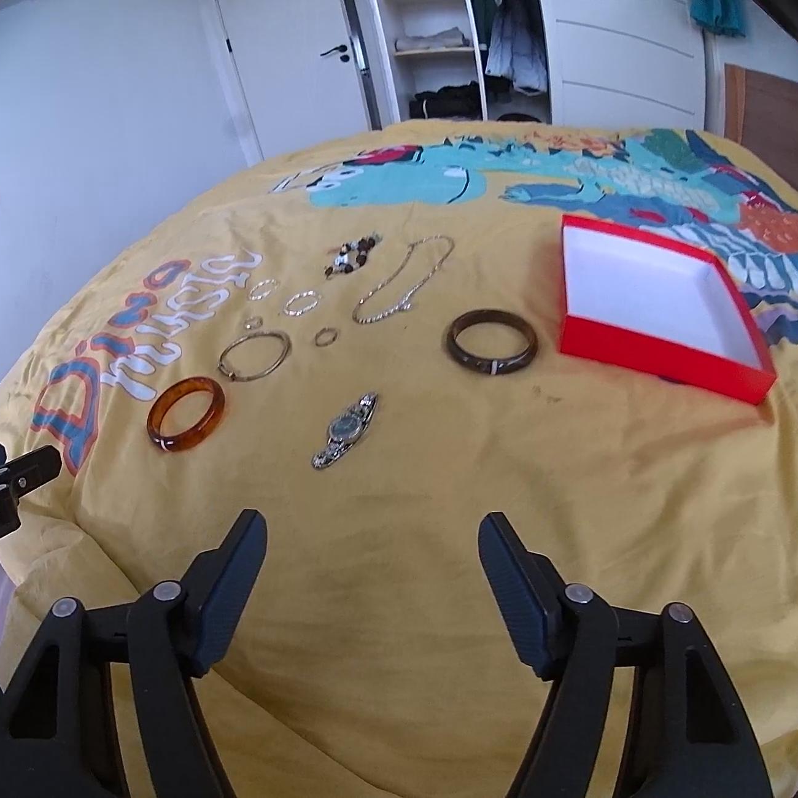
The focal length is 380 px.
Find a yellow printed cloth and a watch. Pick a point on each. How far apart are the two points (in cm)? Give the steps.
Yellow printed cloth: at (369, 674), depth: about 15.8 cm
Watch: at (345, 430), depth: about 25.7 cm
Gap across the image: about 12.1 cm
Depth gap = 25.7 - 15.8 = 9.9 cm
Distance = sqrt(gap across the image^2 + depth gap^2) = sqrt(12.1^2 + 9.9^2) = 15.6 cm
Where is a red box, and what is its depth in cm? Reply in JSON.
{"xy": [652, 303], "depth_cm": 28.8}
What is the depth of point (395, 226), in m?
0.447
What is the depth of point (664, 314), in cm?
27.6
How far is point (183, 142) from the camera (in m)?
1.493
